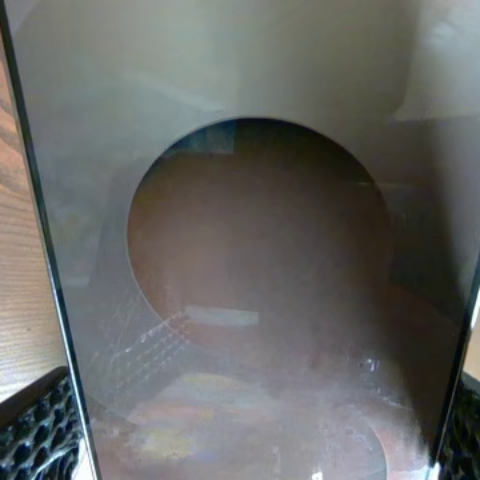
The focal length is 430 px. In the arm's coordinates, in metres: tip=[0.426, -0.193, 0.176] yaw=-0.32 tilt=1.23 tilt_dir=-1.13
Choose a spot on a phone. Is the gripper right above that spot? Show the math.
Phone: at (260, 268)
Spot straight below the gripper: (259, 393)
Offset right in the image ~ 0.018 m
Offset up in the image ~ 0.026 m
Image right, in the arm's axes = (cos(yaw), sin(yaw)) = (cos(-0.32), sin(-0.32)) = (0.949, -0.315)
Image up, in the arm's axes = (-sin(yaw), cos(yaw)) = (0.315, 0.949)
Move = offset right * image right + offset up * image up = 0.018 * (0.949, -0.315) + 0.026 * (0.315, 0.949) = (0.025, 0.019) m
New position = tip + move = (0.426, -0.193) + (0.025, 0.019) = (0.451, -0.174) m
Length of the move = sqrt(0.025**2 + 0.019**2) = 0.031 m
Lined up (within 0.02 m)? 0.031 >= 0.02, so no
